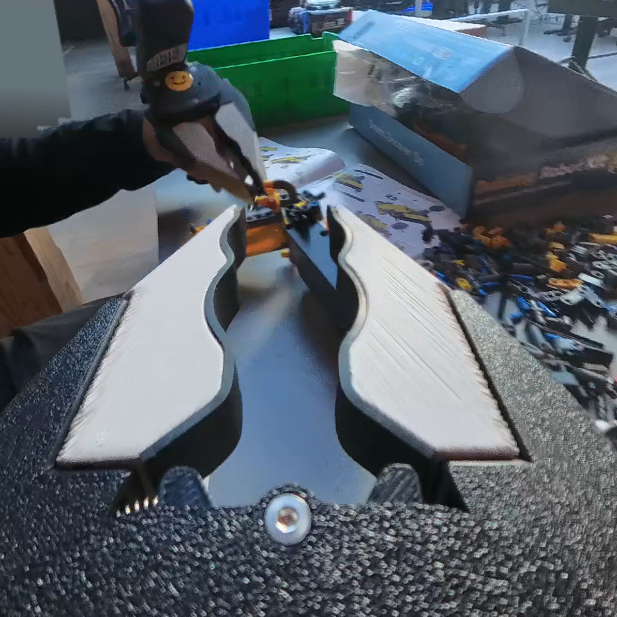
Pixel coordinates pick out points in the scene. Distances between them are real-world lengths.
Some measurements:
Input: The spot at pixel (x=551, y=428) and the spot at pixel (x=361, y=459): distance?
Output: 3.2 cm
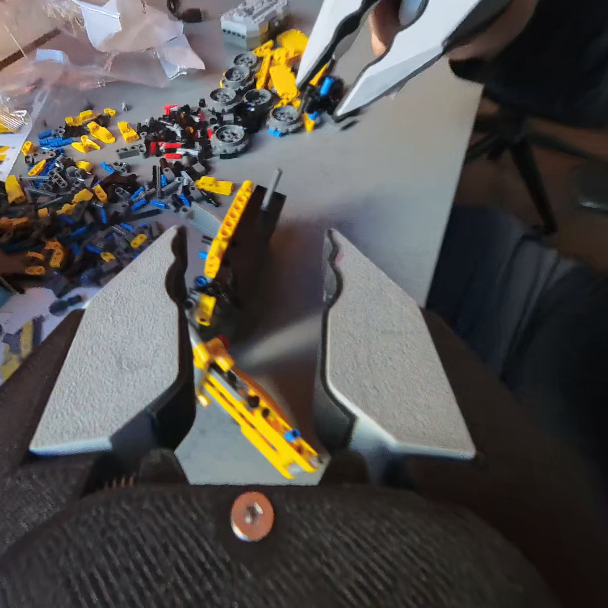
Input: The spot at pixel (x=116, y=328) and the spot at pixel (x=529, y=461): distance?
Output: 8.5 cm
